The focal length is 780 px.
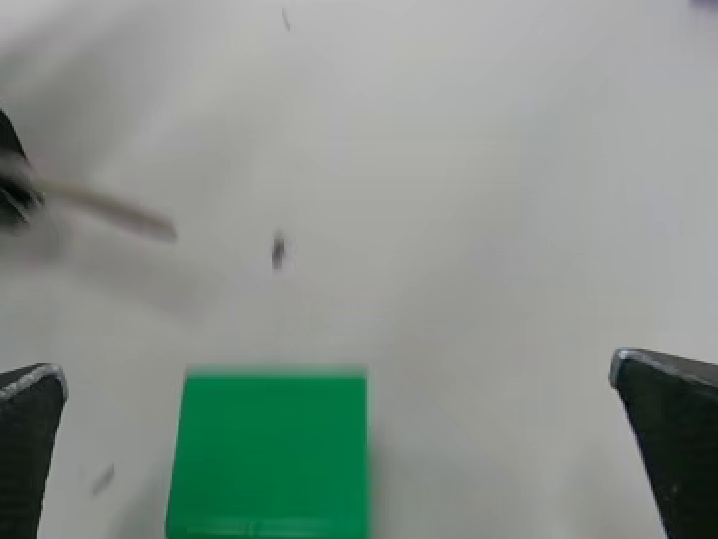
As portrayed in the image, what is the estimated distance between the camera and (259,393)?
120 mm

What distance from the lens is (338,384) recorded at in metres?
0.12

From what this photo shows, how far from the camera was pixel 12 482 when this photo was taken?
0.259 feet

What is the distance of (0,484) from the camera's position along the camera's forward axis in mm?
75

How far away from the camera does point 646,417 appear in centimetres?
10.1

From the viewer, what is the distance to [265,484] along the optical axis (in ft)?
0.36
